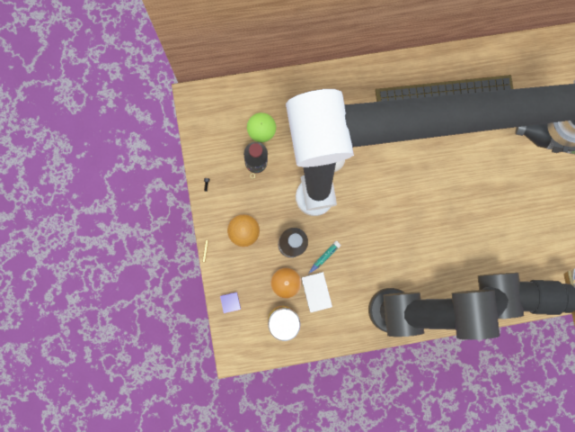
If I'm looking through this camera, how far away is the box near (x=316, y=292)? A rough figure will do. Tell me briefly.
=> I'd estimate 1.4 m.
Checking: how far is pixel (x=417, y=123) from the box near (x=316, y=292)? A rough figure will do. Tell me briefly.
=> That's roughly 0.8 m.
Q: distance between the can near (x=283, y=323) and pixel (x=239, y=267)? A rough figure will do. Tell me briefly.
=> It's about 0.2 m.
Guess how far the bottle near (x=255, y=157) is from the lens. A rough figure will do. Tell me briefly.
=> About 1.4 m.
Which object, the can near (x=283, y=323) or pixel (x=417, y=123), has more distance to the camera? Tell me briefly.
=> Farther: the can near (x=283, y=323)
